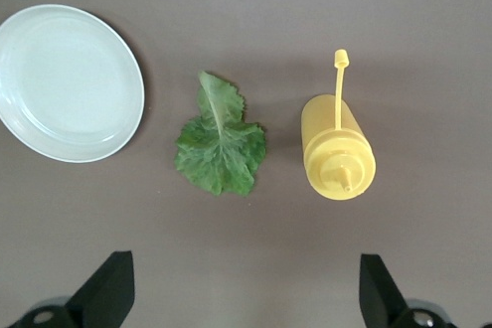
If you cut the picture in two and binned the half without the yellow squeeze bottle at (x=338, y=146), which half, right or left, did you bin?
Options: right | left
-> left
For the part of the cream plate at (x=63, y=81) to be kept by the crop, which half of the frame should be trimmed off, left or right?
Options: left | right
-> right
Which side of the lettuce leaf at (x=219, y=144), left or right in the camera view, faces away from the yellow squeeze bottle at (x=338, y=146)?
Options: right | left
-> left
If the cream plate at (x=63, y=81) gets towed away from the middle of the image, which side goes first, right or left?
Options: right | left
-> left
If depth is the z coordinate along the optical axis, pointing away from the lens, is the depth of the yellow squeeze bottle at (x=338, y=146) lower than that of the lettuce leaf at (x=219, y=144)?
Options: no | yes
-> yes
